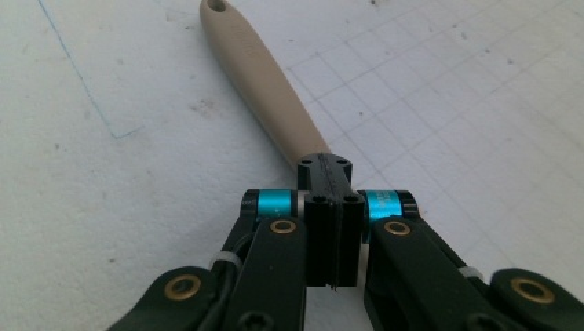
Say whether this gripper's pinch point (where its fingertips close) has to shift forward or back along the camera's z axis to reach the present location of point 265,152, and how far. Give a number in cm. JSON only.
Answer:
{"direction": "forward", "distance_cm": 2.2}

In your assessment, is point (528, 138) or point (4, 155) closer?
point (4, 155)

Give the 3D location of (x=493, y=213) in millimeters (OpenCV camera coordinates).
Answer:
(89, 21, 131)

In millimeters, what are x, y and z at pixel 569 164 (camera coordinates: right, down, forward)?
(136, 0, 145)

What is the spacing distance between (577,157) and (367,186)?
0.365 feet

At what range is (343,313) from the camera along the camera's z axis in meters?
0.109

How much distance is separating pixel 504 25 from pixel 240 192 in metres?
0.197

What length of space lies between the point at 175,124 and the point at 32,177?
2.36 inches

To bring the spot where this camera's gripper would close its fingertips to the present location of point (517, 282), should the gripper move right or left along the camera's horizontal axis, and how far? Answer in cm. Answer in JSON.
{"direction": "right", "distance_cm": 3.0}

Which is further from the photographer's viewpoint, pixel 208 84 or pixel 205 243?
pixel 208 84

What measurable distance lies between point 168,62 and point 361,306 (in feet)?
0.475

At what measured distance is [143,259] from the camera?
0.111 metres

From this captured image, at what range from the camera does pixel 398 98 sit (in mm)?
155

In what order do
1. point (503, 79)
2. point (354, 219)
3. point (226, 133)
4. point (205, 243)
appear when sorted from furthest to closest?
point (503, 79) > point (226, 133) > point (205, 243) > point (354, 219)

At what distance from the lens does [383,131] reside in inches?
5.72

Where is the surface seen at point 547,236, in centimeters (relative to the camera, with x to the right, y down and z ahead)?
(11.0, 3.1, 12.8)

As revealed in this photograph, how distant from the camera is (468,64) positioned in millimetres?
171

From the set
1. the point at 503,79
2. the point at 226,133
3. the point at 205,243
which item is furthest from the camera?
the point at 503,79

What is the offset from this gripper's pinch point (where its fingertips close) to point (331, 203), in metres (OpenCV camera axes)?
(0.000, 0.002, -0.042)

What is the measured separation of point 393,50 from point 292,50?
5.8cm

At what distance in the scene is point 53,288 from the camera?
0.343 ft

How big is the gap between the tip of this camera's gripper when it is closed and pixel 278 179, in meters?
0.022

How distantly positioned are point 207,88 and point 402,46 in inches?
4.48

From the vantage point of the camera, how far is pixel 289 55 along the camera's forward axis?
0.163 m

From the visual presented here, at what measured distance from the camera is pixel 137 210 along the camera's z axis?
0.391 feet

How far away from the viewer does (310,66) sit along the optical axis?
0.160 meters

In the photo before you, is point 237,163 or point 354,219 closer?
point 354,219
